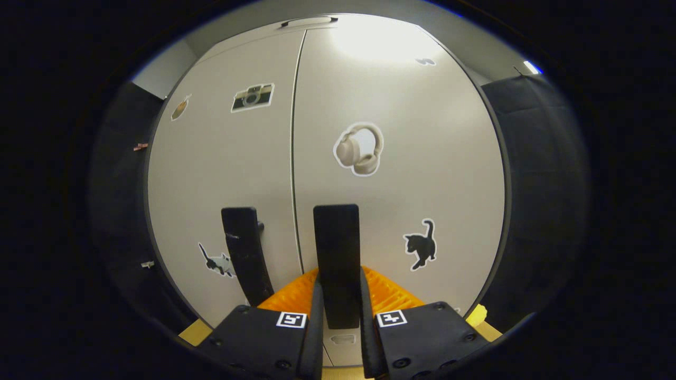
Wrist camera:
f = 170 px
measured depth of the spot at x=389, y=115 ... 15.6 cm
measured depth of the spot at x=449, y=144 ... 15.7 cm
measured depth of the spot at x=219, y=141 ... 16.1 cm
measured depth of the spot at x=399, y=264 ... 17.1 cm
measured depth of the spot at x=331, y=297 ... 11.5 cm
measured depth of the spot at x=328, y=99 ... 15.6 cm
